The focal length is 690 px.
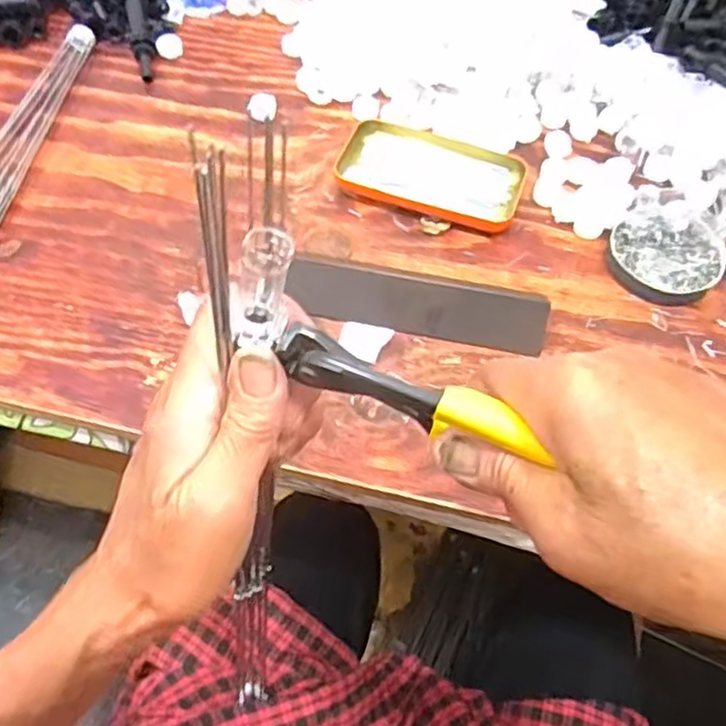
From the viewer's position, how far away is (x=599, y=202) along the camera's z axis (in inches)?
21.36

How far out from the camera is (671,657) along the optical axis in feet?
3.32

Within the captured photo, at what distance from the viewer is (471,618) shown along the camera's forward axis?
1049 mm

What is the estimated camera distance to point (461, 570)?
107.0cm

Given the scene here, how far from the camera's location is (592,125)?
0.59 m

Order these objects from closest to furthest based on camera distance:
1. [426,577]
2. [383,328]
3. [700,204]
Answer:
[383,328]
[700,204]
[426,577]

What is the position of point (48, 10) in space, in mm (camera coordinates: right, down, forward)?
(-299, -335, 657)

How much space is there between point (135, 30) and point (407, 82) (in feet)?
0.84

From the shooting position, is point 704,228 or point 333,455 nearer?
point 333,455

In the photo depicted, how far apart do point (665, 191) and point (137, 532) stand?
472mm

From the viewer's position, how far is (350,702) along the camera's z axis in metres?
0.52

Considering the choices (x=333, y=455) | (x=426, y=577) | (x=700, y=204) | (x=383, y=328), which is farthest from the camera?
(x=426, y=577)

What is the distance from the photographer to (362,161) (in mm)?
564

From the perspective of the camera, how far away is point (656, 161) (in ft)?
1.87

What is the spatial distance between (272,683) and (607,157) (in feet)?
1.61

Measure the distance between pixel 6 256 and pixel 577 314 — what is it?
1.395 ft

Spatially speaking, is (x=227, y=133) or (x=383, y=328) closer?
(x=383, y=328)

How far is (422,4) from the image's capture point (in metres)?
0.67

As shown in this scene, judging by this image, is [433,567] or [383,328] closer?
[383,328]

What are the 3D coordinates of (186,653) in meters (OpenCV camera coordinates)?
(-0.135, 0.222, 0.529)

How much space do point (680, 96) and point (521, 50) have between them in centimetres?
14.3

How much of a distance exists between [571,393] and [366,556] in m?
0.52

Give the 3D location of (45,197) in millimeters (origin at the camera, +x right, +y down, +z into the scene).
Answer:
(-252, -131, 550)
